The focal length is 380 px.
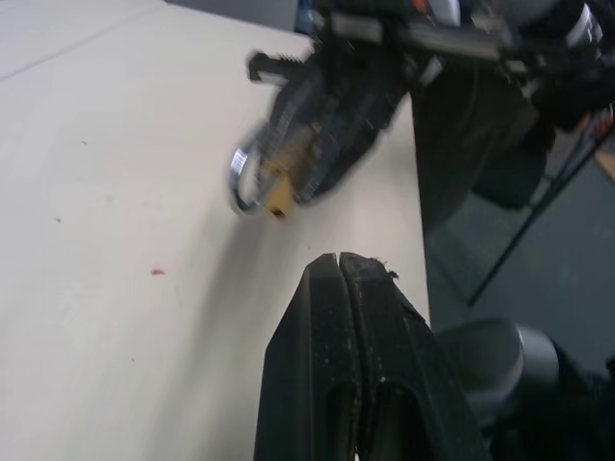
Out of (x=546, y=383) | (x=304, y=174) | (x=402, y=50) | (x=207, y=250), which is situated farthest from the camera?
(x=546, y=383)

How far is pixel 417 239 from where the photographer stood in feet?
0.87

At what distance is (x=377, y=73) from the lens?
0.14 m

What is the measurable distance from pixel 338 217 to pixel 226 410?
0.477ft

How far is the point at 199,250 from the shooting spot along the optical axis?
0.715 ft

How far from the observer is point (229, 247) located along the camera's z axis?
0.735ft

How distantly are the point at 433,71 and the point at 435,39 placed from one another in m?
0.01

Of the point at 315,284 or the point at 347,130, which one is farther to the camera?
the point at 347,130

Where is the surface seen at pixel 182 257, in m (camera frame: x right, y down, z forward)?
(-0.069, 0.015, 0.212)

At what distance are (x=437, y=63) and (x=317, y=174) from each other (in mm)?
75

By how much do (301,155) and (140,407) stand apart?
12.2 centimetres

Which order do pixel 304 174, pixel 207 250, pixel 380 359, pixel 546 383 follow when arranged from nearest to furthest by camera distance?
pixel 380 359 < pixel 304 174 < pixel 207 250 < pixel 546 383

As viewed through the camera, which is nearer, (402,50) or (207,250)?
(402,50)

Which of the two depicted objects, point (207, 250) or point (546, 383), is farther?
point (546, 383)

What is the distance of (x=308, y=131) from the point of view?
0.12m

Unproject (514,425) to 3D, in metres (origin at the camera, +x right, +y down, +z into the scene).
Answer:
(0.187, 0.178, 0.339)

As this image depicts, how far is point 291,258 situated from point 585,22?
9.42 inches

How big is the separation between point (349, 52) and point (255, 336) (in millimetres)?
134

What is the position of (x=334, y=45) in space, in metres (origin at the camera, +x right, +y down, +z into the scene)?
(0.011, -0.072, 0.148)

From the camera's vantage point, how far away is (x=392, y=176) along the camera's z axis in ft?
1.03

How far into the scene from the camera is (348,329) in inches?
2.57

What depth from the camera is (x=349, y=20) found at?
0.14 meters

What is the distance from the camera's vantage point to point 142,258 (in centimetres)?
20.6
